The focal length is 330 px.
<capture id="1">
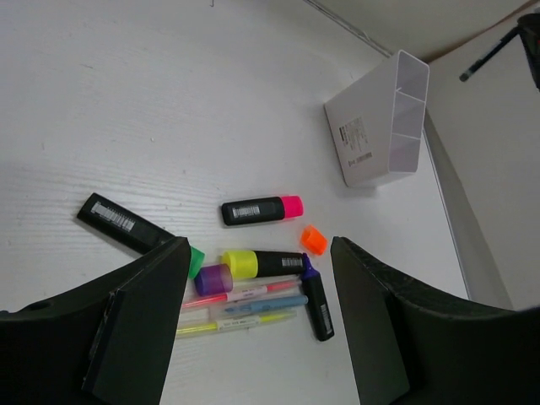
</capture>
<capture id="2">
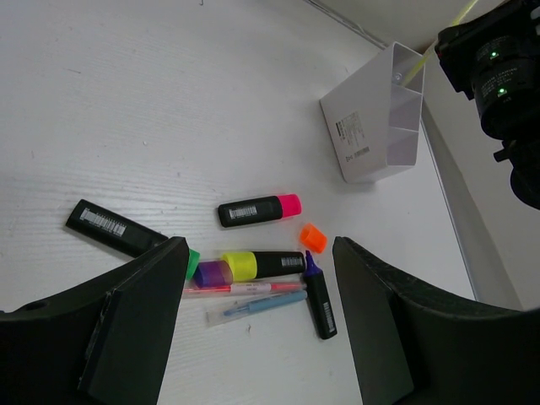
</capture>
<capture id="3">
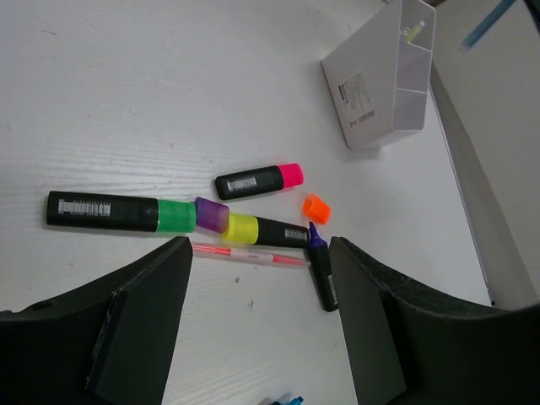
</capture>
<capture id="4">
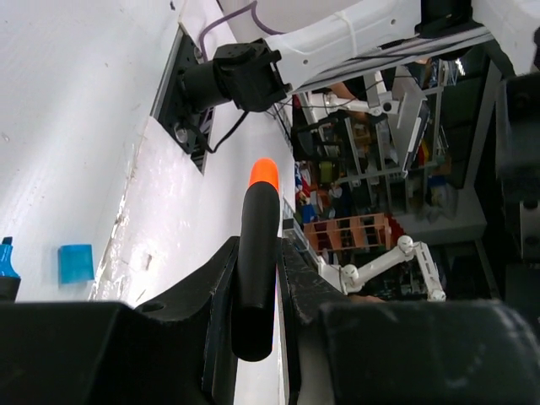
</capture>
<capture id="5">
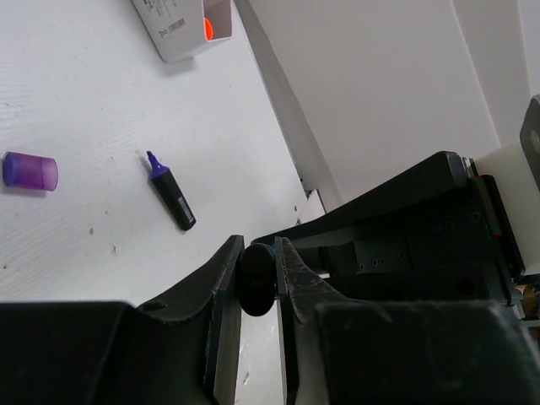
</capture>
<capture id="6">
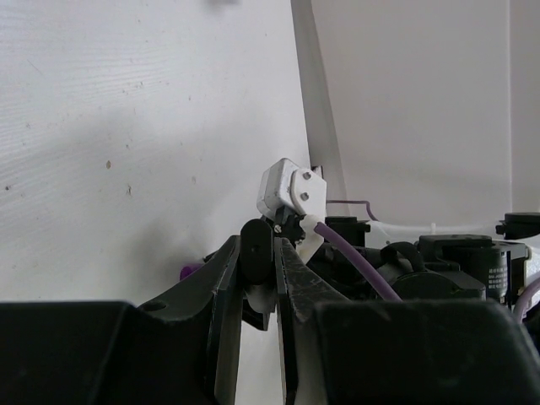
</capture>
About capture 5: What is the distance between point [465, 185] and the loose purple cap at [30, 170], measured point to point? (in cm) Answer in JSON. {"result_cm": 28.2}
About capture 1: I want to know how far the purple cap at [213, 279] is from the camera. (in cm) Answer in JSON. {"result_cm": 29.3}
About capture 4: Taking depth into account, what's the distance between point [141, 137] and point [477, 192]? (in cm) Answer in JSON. {"result_cm": 568.2}
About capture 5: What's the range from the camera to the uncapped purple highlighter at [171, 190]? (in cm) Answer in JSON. {"result_cm": 37.1}
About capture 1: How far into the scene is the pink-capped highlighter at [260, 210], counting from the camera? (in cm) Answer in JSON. {"result_cm": 35.1}
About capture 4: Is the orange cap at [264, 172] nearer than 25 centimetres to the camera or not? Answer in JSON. {"result": true}
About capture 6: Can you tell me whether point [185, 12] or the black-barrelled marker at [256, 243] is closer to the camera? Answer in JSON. {"result": "black-barrelled marker at [256, 243]"}
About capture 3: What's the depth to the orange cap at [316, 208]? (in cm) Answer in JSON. {"result_cm": 37.7}
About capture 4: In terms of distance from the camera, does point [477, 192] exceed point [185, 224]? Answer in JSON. {"result": true}
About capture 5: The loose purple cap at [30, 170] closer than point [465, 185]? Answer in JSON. {"result": false}
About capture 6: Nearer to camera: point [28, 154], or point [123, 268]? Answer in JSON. {"result": "point [28, 154]"}
